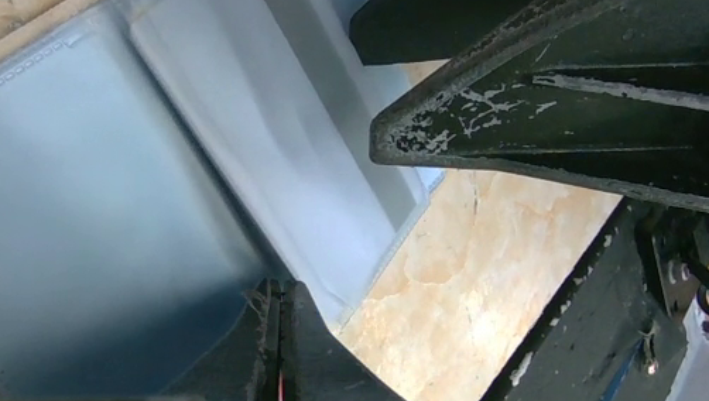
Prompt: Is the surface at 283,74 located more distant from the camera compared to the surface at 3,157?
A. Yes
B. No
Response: A. Yes

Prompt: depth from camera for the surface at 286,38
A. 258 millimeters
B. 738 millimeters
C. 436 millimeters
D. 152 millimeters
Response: D. 152 millimeters

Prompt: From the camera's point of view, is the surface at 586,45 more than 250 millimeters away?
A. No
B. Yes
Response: A. No

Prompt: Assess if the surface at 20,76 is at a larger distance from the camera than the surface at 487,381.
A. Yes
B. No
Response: B. No

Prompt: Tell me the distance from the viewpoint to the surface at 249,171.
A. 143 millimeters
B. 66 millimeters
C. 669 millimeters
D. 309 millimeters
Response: A. 143 millimeters

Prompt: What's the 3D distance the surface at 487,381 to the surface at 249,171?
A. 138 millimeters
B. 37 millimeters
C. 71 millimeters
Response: A. 138 millimeters

